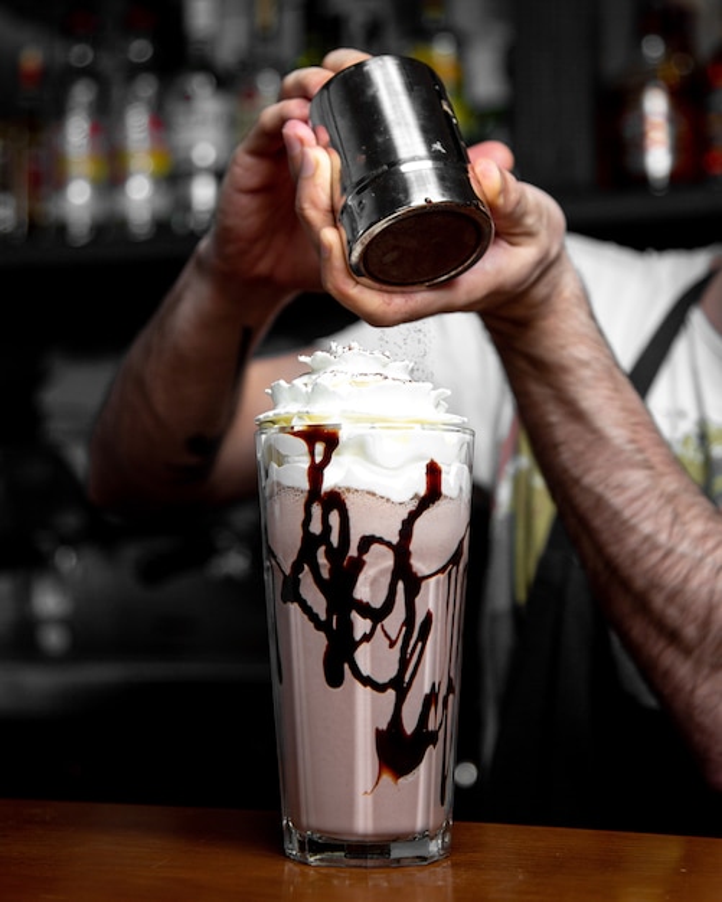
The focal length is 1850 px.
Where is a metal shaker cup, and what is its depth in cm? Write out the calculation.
Pixel: (401, 175)
Edges: (369, 59), (433, 284)
Size in the image = √((433 - 369)² + (284 - 59)²) = 234 px
Actual size ≈ 10.0 cm
Depth = focal length · actual size / size in the image = 1850 · 10.0 / 234 = 79.1 cm
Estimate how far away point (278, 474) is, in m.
0.759
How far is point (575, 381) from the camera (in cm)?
103.8
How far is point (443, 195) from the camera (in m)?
0.764
